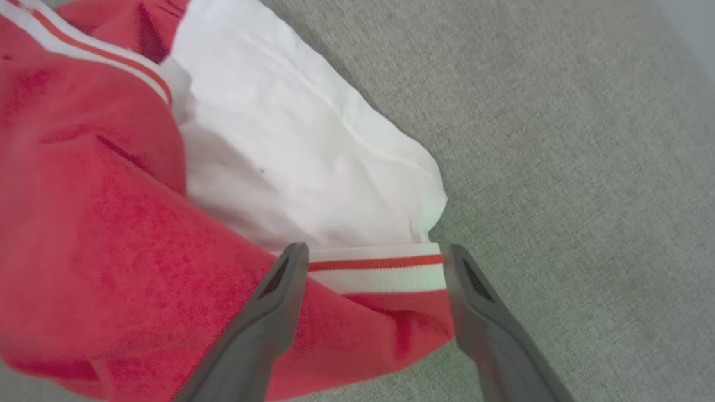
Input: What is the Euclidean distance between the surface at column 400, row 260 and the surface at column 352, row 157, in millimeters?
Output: 52
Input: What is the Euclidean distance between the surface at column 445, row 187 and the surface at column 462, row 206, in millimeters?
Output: 12
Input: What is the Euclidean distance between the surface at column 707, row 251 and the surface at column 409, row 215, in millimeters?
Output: 129
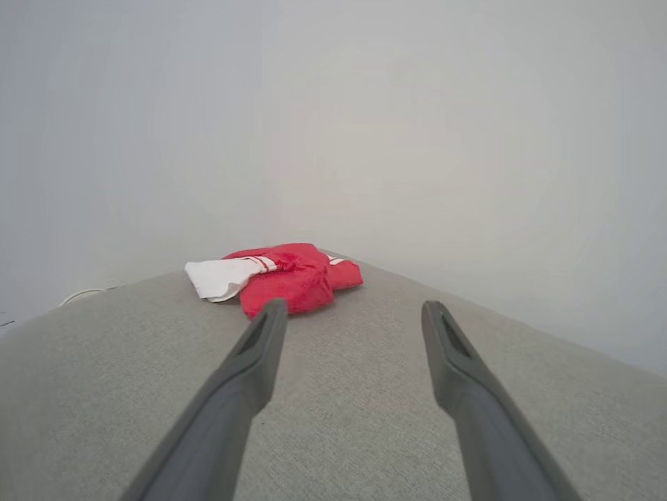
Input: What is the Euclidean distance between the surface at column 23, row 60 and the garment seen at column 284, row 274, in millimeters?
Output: 797
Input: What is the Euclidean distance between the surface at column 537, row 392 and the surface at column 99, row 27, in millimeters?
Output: 1095
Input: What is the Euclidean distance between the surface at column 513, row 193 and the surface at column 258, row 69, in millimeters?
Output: 715
